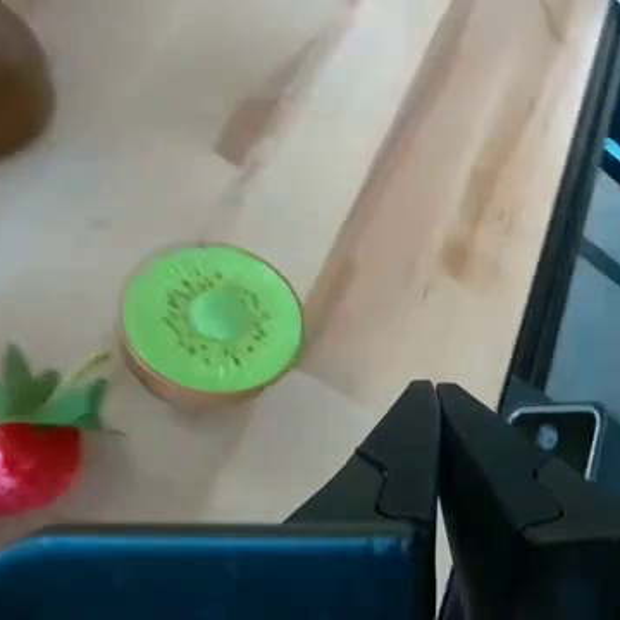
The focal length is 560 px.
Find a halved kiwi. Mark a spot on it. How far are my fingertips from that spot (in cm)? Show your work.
Where the fingertips would meet: pixel (429, 412), depth ≈ 11.0 cm
Halved kiwi: pixel (210, 309), depth ≈ 15.5 cm
Forward = object depth - fingertip depth = 15.5 - 11.0 = 4.5 cm
Right of the fingertips ≈ -5.6 cm
Down from the fingertips ≈ -2.1 cm
Distance = √(forward² + right² + down²) = √(4.5² + (-5.6)² + (-2.1)²) = 7.5 cm
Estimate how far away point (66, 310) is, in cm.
16.7
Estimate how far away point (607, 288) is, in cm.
159.3
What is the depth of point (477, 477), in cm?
7.0
